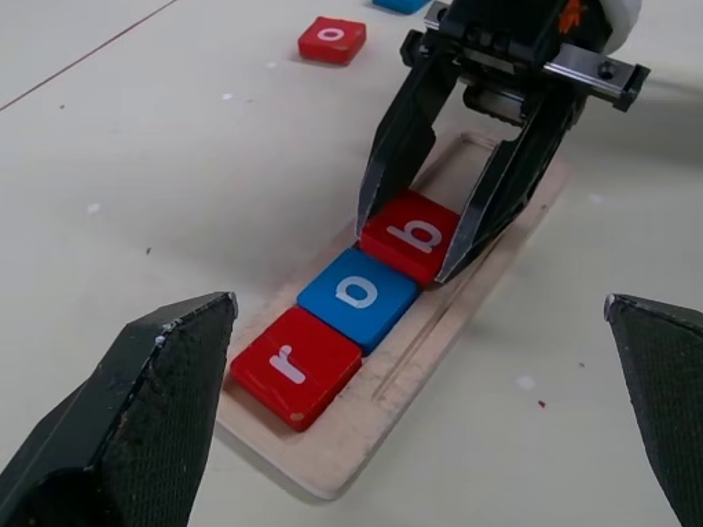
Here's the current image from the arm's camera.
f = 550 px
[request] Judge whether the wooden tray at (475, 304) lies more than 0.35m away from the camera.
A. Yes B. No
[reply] B
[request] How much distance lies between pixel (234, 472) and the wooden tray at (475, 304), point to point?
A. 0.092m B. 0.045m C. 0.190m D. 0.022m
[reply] A
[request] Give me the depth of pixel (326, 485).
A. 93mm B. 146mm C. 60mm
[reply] B
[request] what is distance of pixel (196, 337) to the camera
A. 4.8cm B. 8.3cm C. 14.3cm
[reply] B
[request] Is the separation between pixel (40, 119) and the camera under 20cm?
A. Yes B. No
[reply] B
